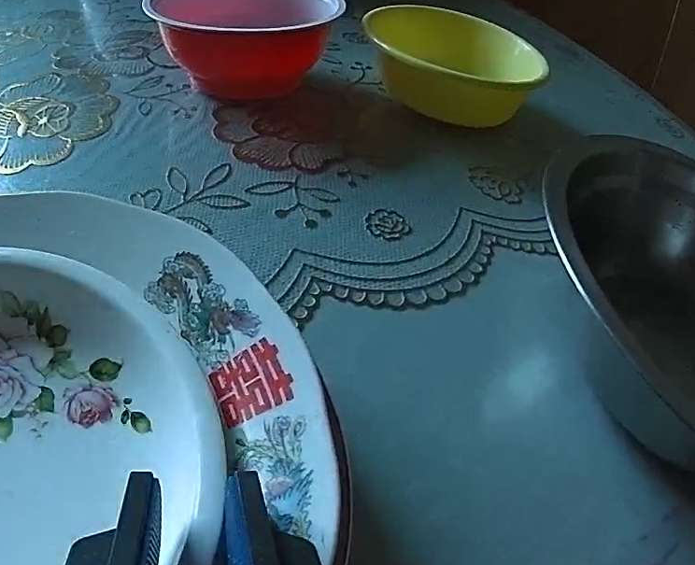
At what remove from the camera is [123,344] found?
147 millimetres

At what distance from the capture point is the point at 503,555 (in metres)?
0.164

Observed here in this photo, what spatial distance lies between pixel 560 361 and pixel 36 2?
527mm

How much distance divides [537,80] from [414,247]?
13.8cm

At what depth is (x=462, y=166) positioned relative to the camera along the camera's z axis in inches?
12.09

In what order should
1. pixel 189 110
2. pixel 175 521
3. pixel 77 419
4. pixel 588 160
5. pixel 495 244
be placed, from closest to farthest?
pixel 175 521 < pixel 77 419 < pixel 588 160 < pixel 495 244 < pixel 189 110

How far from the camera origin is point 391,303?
0.752 feet

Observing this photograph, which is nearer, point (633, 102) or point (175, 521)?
point (175, 521)

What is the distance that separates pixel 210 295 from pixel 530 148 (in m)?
0.249

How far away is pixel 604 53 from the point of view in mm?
1148

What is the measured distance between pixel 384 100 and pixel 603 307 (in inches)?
8.81

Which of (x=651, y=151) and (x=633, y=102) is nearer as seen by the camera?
(x=651, y=151)

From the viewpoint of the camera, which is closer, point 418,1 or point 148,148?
point 148,148

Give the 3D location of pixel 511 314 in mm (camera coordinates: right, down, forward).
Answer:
(70, 12, 236)

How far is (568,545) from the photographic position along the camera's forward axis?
0.556 ft

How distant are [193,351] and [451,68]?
30.1 centimetres

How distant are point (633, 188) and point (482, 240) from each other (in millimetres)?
81

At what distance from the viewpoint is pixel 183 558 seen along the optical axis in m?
0.107

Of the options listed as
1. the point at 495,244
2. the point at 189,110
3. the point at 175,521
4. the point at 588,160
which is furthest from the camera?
the point at 189,110

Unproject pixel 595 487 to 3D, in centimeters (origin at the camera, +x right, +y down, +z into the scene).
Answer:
(9.4, 7.0, 18.6)

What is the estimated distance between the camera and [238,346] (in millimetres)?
152

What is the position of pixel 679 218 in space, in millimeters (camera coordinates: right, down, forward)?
(169, -34, 252)

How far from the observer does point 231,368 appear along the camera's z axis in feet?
0.490
